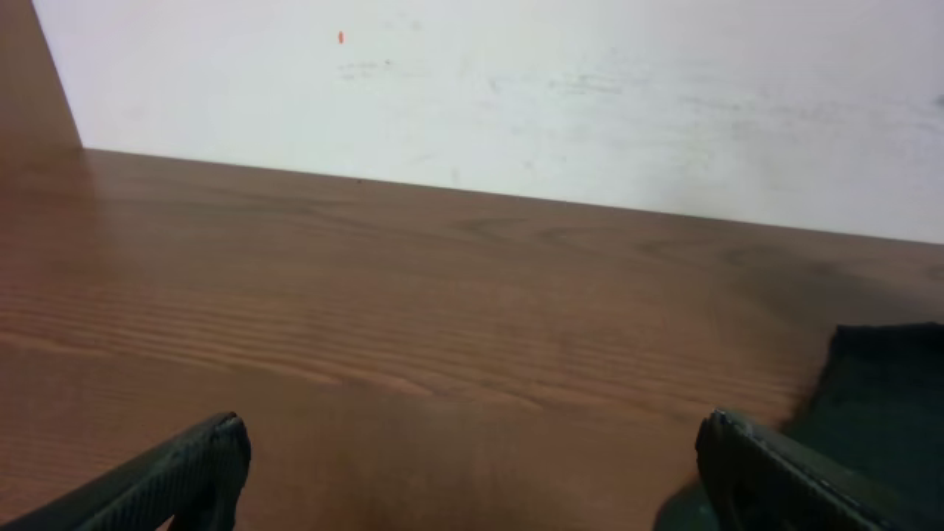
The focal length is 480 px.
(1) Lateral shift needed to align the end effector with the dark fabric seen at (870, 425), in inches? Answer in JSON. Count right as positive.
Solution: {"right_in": 10.9}
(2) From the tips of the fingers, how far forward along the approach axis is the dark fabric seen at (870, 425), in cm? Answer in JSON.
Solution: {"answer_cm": 17.8}
